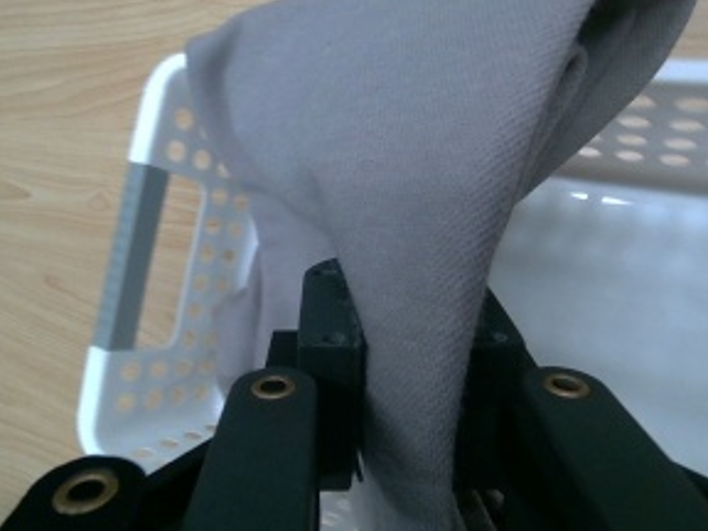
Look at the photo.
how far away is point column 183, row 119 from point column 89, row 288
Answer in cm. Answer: ~16.4 cm
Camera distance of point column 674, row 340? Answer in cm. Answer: I'd say 19.4 cm.
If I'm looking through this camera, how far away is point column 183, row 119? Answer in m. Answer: Roughly 0.227 m from the viewpoint.
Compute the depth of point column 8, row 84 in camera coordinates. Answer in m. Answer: Its depth is about 0.396 m.
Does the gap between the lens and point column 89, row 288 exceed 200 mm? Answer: Yes.
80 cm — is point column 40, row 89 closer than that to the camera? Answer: Yes.
